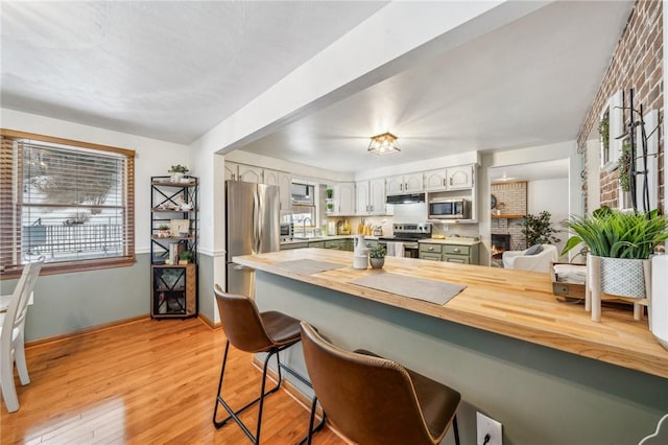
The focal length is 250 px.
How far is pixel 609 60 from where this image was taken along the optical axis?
1.69 m

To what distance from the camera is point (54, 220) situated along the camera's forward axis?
2746mm

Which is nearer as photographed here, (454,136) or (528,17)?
(528,17)

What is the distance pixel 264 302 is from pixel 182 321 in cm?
179

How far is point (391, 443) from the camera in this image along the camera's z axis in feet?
2.39

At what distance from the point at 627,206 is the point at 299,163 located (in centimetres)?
423

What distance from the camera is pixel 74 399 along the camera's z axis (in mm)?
1847

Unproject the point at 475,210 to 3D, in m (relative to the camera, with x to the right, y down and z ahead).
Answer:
(2.32, -0.20, 4.13)

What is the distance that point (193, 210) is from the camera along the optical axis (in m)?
3.46

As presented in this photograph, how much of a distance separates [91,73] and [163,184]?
4.98 feet

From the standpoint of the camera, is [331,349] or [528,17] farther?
[528,17]

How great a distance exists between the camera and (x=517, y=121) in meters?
2.80

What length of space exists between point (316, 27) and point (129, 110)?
2.17 metres

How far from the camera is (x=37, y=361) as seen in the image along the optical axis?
7.59 ft

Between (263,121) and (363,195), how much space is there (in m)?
3.66

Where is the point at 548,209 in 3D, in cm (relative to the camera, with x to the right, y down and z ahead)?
(595, -36, 697)

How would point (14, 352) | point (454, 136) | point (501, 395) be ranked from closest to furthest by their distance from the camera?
point (501, 395)
point (14, 352)
point (454, 136)

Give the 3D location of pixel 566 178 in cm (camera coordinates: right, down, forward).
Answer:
(626, -120, 678)

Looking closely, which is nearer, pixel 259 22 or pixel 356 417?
pixel 356 417

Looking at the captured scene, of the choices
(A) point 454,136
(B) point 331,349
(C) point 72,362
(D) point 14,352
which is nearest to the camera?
(B) point 331,349

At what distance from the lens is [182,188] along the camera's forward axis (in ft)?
11.7

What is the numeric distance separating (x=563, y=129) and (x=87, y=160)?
565cm

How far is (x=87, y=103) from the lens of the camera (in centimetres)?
233
